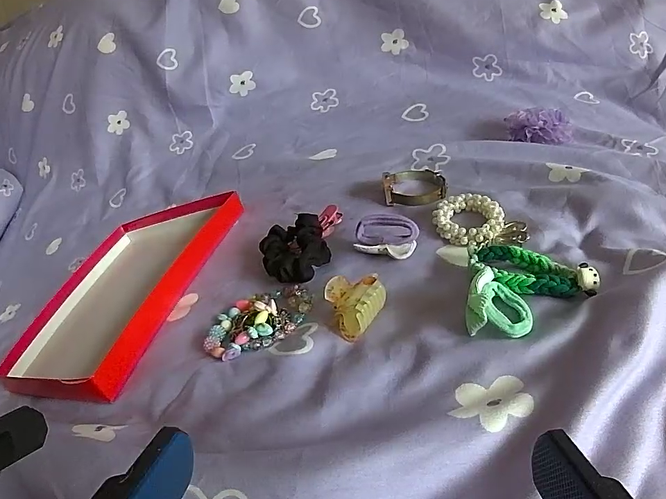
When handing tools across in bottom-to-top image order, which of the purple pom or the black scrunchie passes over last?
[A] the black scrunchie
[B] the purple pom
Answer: [B]
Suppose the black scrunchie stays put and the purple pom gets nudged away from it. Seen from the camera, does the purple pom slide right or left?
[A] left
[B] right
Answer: [B]
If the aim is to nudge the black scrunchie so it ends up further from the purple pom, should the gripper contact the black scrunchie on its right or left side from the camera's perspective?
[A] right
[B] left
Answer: [A]
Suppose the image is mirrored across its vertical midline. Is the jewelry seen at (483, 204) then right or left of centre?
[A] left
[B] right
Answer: [A]
